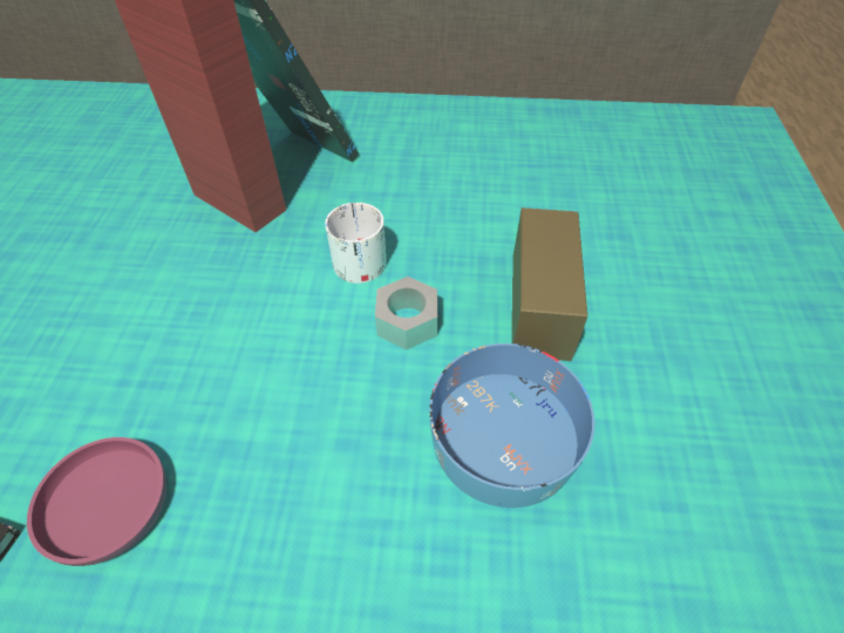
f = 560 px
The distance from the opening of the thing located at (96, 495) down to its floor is 0.009 m.
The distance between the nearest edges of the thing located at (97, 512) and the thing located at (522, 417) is 0.140 m.
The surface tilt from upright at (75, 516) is 90 deg.
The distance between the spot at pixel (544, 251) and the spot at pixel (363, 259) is 0.117 m.
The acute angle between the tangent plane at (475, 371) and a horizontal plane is 85 deg.
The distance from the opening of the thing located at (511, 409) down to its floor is 0.028 m.
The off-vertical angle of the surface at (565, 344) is 0 deg.
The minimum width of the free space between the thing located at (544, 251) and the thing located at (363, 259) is 0.089 m.
